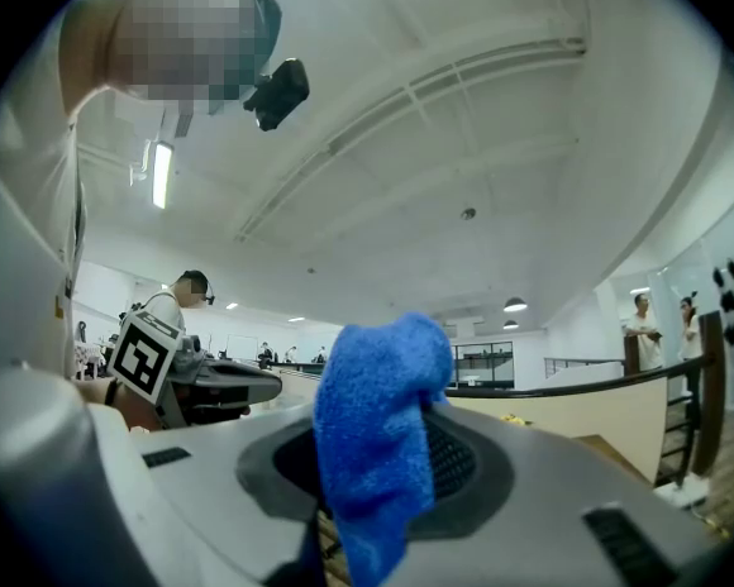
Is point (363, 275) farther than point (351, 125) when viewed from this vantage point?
Yes

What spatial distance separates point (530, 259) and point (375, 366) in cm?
497.9

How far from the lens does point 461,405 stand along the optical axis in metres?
1.029

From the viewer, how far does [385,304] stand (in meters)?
6.116

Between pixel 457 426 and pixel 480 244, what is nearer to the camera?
pixel 457 426

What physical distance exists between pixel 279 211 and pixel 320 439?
3.657 meters

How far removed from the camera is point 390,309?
6290 mm

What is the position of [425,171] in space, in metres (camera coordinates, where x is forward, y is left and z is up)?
(2.327, -0.789, 1.696)

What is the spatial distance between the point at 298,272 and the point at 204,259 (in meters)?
2.032

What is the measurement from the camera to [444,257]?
396.6 cm

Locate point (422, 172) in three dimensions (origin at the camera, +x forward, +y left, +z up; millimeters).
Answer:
(2356, -742, 1689)

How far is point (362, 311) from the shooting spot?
5.648m

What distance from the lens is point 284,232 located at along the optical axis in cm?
356.9

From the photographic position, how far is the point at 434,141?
1.910 meters

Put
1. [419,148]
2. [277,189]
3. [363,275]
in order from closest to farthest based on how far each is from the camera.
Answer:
[419,148]
[277,189]
[363,275]

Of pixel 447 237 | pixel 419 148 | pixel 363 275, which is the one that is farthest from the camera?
pixel 363 275

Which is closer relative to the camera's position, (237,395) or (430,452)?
(430,452)

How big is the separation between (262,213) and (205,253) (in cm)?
163.4

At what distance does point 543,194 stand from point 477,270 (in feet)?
7.509

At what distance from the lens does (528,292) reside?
14.221 feet

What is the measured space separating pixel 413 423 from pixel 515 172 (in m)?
3.268

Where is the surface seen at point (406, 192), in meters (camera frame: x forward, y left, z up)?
(2.683, -0.587, 1.531)

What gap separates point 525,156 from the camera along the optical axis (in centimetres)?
170.8
